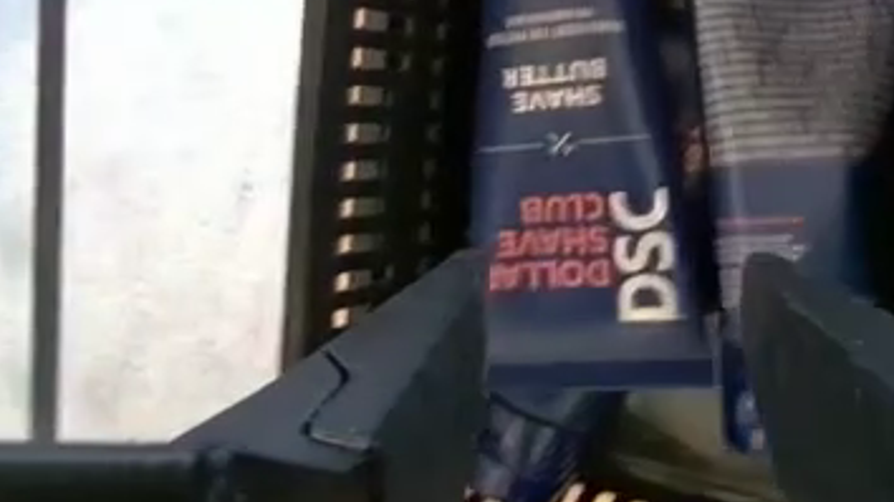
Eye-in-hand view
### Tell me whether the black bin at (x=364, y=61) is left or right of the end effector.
In the photo, the black bin at (x=364, y=61) is found to the left of the gripper.

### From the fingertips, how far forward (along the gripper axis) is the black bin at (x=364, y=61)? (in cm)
Projected onto the approach axis, the distance from the fingertips to the black bin at (x=364, y=61) comes to 4.8 centimetres.

